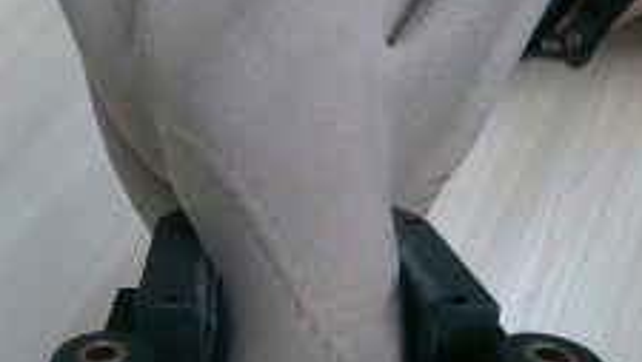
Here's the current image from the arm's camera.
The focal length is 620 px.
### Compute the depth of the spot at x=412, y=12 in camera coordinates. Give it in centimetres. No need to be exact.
Roughly 11cm from the viewpoint.

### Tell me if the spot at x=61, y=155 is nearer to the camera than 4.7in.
no

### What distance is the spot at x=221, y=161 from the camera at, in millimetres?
The spot at x=221, y=161 sits about 84mm away.

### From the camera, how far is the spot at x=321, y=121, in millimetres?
Around 88mm.

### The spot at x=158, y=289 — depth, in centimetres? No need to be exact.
Around 8cm.

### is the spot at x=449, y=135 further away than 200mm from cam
no

